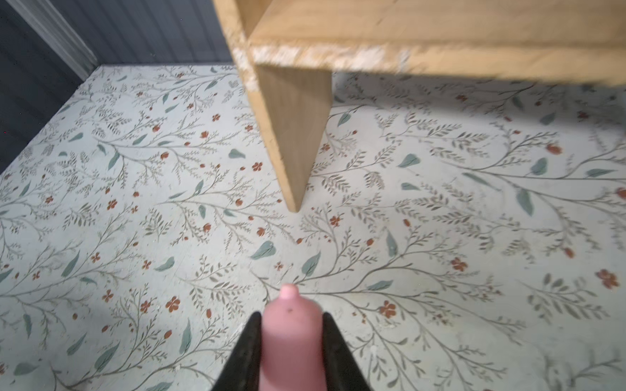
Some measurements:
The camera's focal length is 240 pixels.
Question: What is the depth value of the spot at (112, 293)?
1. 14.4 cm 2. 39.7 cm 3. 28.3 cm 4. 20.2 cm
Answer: 3

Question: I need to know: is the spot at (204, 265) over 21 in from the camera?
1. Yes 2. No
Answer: 2

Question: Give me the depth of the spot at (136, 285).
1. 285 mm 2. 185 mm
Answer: 1

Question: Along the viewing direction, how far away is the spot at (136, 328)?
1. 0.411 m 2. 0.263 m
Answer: 2

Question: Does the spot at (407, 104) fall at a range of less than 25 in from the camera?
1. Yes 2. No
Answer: 1

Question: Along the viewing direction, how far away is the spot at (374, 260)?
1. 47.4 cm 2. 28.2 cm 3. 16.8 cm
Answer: 2

